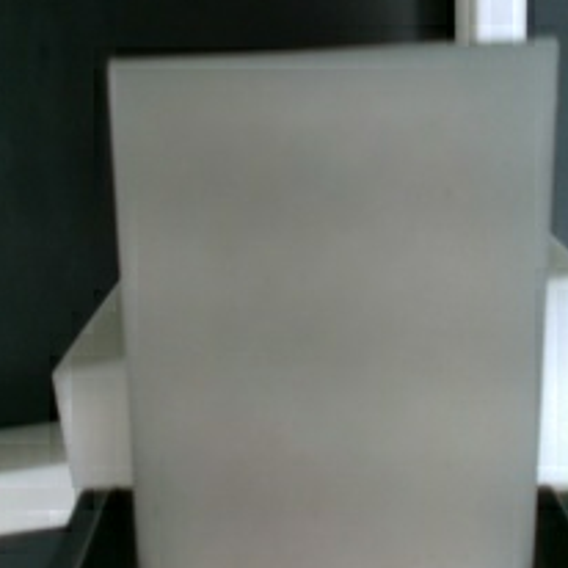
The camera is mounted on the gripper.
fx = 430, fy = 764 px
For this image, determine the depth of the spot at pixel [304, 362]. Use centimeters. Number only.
6.6
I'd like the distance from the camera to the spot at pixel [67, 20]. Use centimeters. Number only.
21.6
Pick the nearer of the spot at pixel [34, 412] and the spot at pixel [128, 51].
spot at pixel [128, 51]
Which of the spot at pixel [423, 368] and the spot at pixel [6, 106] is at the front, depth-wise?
spot at pixel [423, 368]
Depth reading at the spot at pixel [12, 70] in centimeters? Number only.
22.2
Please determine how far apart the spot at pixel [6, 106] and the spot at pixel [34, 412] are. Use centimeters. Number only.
9.5
